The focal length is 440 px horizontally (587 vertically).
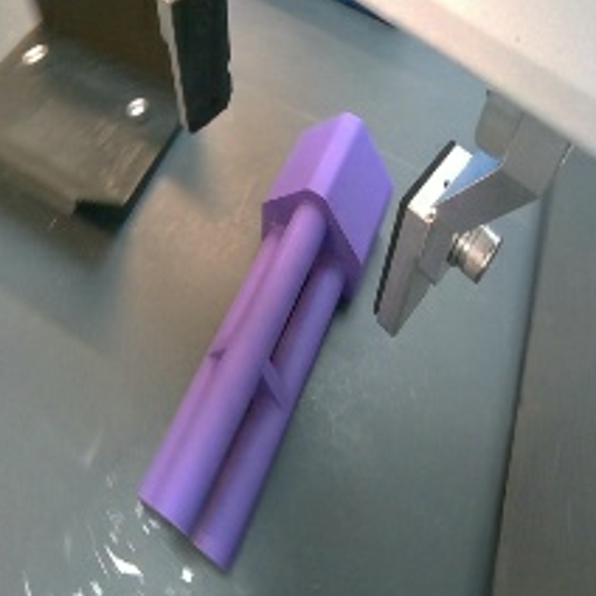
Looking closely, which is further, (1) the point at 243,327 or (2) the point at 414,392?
(2) the point at 414,392

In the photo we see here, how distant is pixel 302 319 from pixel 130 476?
3.46 inches

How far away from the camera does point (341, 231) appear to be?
192 millimetres

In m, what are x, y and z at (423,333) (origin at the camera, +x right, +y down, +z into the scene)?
(0.061, 0.013, 0.221)

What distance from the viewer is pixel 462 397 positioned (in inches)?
8.26

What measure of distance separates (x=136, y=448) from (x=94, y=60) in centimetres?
18.9

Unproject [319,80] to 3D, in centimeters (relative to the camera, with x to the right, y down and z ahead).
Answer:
(1.4, -10.8, 28.7)

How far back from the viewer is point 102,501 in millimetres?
175

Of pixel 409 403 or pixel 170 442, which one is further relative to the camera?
pixel 409 403

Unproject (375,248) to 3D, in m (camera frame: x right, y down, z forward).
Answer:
(0.041, -0.020, 0.238)

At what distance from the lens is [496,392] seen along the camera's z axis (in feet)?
0.698

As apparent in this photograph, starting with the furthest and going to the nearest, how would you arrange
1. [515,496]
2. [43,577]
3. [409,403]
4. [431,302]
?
[431,302], [409,403], [515,496], [43,577]

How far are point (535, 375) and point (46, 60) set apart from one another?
0.303 meters

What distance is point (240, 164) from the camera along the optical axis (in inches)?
9.93

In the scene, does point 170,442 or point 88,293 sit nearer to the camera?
point 170,442

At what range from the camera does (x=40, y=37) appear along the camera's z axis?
267 millimetres

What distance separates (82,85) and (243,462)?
0.657ft

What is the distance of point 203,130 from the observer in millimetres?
260

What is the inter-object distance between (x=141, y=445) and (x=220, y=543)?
0.164 ft

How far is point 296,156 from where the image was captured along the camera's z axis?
0.700 ft

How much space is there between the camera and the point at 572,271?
0.723ft

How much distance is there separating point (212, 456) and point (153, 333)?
0.073 m

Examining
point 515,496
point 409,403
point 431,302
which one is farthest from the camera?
point 431,302
